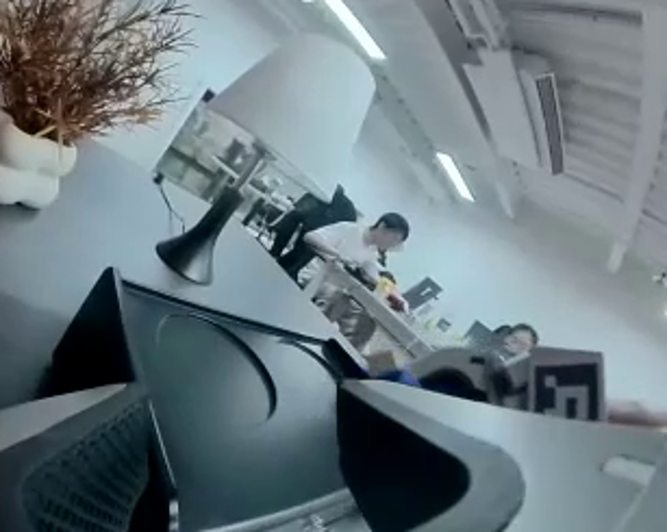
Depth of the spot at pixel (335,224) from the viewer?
~223 cm

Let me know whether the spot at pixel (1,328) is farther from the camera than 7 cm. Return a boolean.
true

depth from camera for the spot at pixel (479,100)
~270 cm

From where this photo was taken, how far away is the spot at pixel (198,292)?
~41 cm

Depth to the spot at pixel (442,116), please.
~349 cm

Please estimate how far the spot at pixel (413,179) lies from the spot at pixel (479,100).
~202 cm

